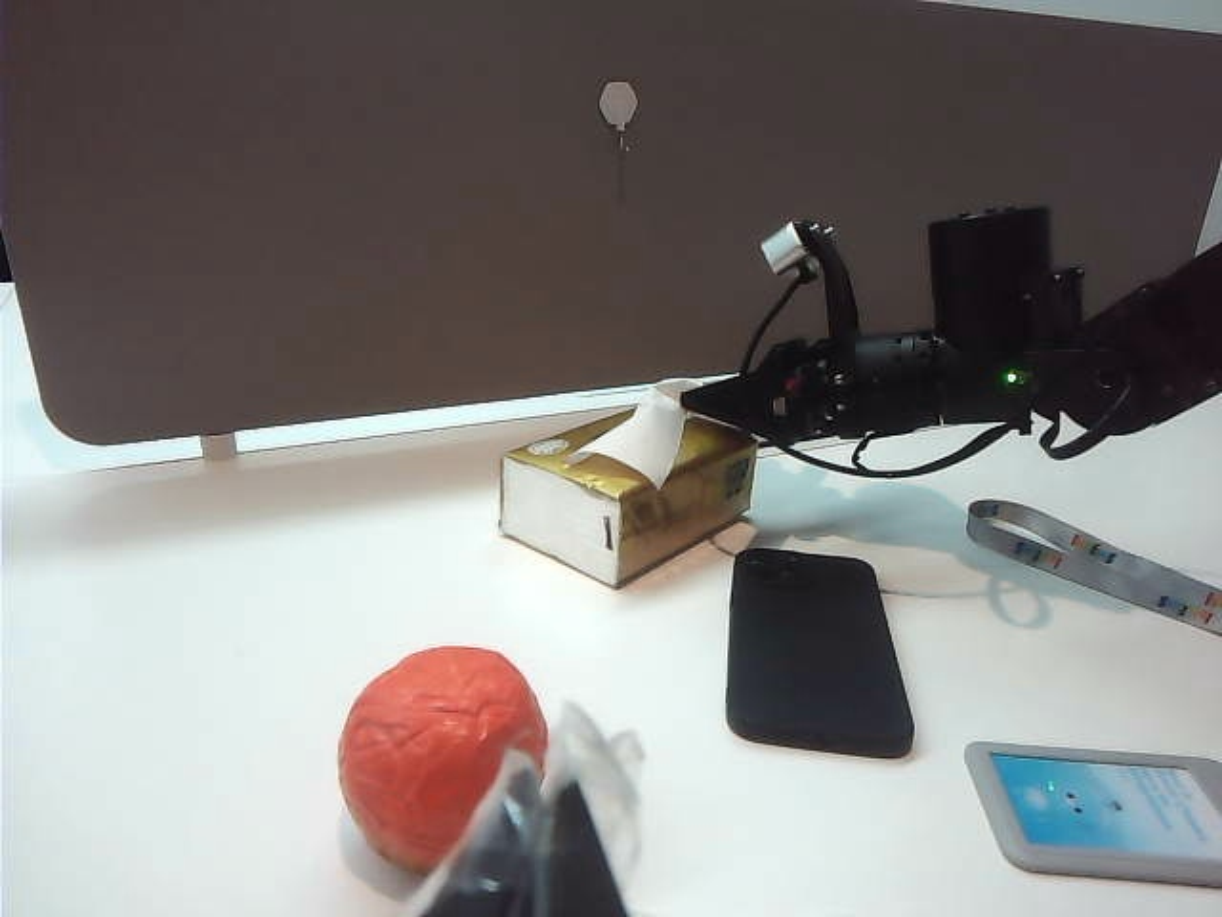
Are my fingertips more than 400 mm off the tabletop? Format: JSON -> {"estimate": false}
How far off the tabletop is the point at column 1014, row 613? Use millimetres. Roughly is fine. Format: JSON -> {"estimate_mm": 0}
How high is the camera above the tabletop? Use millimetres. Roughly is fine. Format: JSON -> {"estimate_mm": 252}
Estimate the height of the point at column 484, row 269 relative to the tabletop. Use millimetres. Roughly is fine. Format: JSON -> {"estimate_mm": 131}
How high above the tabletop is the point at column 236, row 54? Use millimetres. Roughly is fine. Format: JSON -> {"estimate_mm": 272}
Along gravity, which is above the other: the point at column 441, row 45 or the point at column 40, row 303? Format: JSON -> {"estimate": "point at column 441, row 45"}
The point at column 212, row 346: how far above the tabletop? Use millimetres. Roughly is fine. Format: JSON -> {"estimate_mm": 87}
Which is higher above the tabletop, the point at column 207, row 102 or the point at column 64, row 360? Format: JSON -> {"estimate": "point at column 207, row 102"}
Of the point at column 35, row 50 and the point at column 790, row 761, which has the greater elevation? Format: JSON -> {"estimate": "point at column 35, row 50"}
